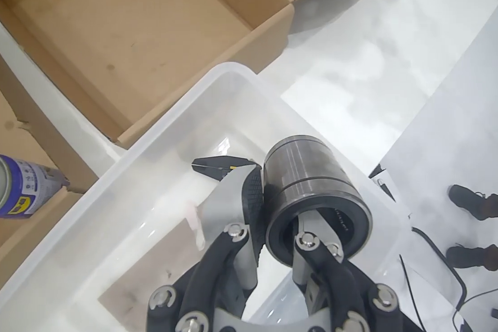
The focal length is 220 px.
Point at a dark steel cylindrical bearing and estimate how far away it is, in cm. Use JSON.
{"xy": [312, 190], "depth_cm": 10.4}
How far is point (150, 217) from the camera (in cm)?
22.5
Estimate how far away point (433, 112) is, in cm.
110.9
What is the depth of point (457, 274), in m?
0.988
